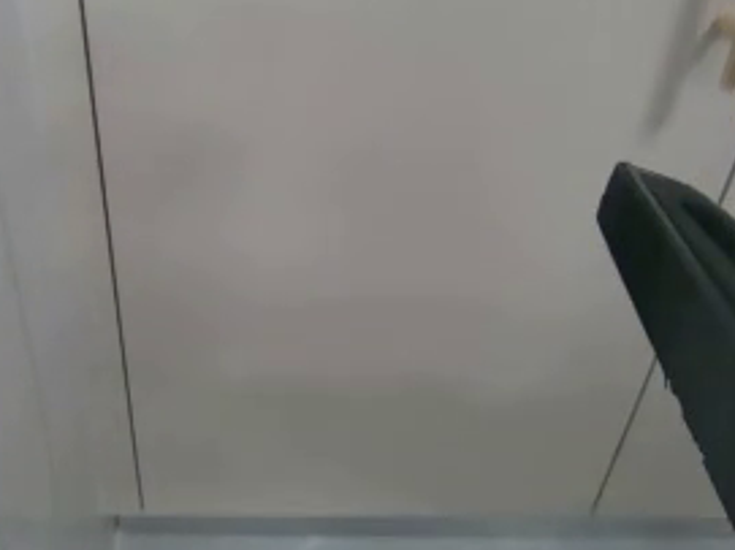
[request] Does the point at (x=619, y=526) lie beyond 40 cm of the camera?
[reply] yes
[request] When you look at this picture and think about how far things are from the camera, which would you say is nearer, the point at (x=546, y=340) or the point at (x=630, y=125)?
[reply] point at (x=630, y=125)
[request] distance from camera to the point at (x=448, y=209) (centimetres)? No need to be exact. Leave out the unit.
[reply] 58
[request] Estimate depth: the point at (x=381, y=128). Report lengths in centimetres. No need to be exact. Leave out the unit.
[reply] 52
[request] Give me the range from the camera to the point at (x=405, y=125). Report lengths in centimetres. No need to be exact. Leave out the unit.
[reply] 52
[request] How far away does the point at (x=261, y=66) sit from the point where this was shot (centimetres)? No need to be exact. Leave out the unit.
[reply] 48
